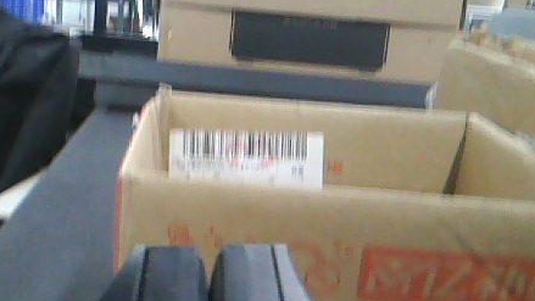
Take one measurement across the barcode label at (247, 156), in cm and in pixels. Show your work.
True size ≈ 9.8 cm
Opposite edges: (170, 152), (322, 160)
Size in pixels = √((322 - 170)² + (160 - 152)²) = 152 px
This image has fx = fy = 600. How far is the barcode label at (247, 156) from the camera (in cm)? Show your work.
Depth = focal length · true size / size in pixels = 600 · 9.8 / 152 = 38.7 cm
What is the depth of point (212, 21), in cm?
96.3
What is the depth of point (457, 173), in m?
0.388
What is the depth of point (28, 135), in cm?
104.1
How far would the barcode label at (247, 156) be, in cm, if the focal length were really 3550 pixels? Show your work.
Depth = focal length · true size / size in pixels = 3550 · 9.8 / 152 = 228.9 cm
